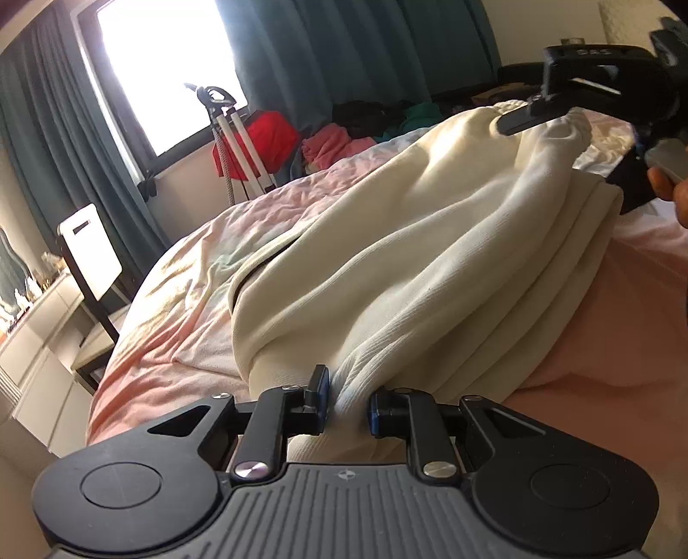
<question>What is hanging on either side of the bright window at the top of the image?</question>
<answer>Dark blue-green curtains are hanging there.</answer>
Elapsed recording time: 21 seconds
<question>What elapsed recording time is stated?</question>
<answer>21 seconds</answer>
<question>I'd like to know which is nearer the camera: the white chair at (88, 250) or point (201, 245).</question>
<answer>point (201, 245)</answer>
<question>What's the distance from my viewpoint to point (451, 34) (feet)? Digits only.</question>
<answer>4.5</answer>
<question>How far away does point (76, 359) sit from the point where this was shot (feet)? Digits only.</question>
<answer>3.7</answer>
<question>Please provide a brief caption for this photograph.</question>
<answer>Grippers holding cream fabric over a bed</answer>
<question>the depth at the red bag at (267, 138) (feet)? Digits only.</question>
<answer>4.1</answer>
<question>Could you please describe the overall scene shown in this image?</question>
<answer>A black gripper in the foreground holds a piece of cream-coloured fabric over a bed with pastel bedding, while a second black gripper holds the fabric at the upper right. Behind the bed are a bright window with dark blue-green curtains and some piled clothing. A chair and a white piece of furniture with drawers stand on the left.</answer>
